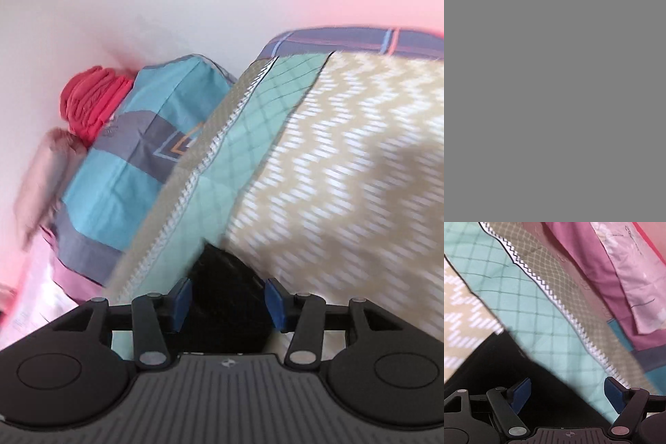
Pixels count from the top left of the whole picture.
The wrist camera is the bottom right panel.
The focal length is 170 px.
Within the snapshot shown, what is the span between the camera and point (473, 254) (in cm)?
21.8

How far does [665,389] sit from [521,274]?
93.0 cm

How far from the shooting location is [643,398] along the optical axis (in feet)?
0.279

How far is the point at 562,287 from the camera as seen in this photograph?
29.1 centimetres

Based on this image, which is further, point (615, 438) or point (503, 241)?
point (503, 241)

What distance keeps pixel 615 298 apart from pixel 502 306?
1.837ft

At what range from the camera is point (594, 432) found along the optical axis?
5.9 cm

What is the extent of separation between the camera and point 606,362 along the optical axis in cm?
29.7

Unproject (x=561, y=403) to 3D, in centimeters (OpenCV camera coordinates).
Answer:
(0.8, 10.0, 23.4)

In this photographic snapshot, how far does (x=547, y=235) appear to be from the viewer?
26.03 inches

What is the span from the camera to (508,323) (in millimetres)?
224

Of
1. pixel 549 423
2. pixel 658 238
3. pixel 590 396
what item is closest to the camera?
pixel 549 423

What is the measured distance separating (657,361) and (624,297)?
14.18 inches

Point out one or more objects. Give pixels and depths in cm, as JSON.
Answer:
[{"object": "mint quilt", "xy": [520, 301], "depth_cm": 24.0}, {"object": "pink-and-mauve pillow", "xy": [620, 257], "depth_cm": 58.2}, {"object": "black pants", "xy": [496, 367], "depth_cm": 20.3}]

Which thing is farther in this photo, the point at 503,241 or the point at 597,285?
the point at 597,285

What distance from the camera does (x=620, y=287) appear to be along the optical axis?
631 millimetres

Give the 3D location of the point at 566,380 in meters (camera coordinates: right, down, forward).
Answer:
(0.017, 0.071, 0.250)

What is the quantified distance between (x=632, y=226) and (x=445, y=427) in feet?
3.307
